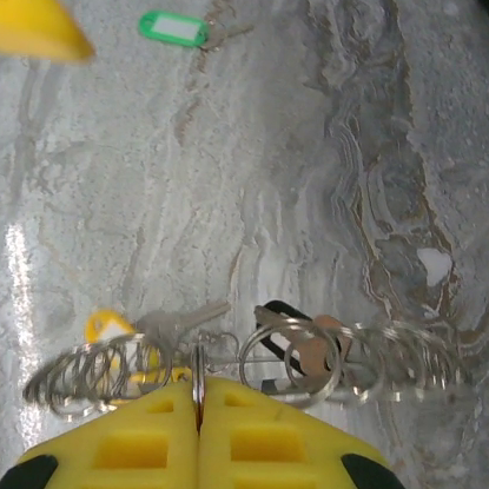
For moving the yellow-headed key located at column 104, row 326 to the green-headed key located at column 172, row 27, state the direction in the image: up or down. -> up
Keeping the camera still, which direction would the yellow-headed key located at column 104, row 326 have to move to be centred left-to-right in the image? Answer left or right. -> right
